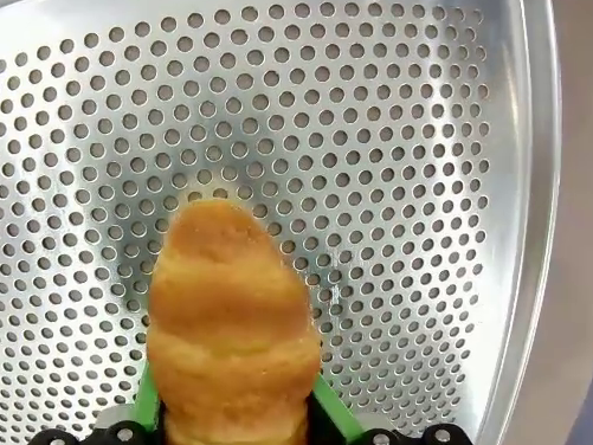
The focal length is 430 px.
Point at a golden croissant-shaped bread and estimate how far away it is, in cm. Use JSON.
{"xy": [232, 336], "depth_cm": 10.6}
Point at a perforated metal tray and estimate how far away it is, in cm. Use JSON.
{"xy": [369, 104], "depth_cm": 12.8}
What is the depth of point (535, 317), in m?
0.155
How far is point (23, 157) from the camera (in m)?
0.127
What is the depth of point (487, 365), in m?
0.173
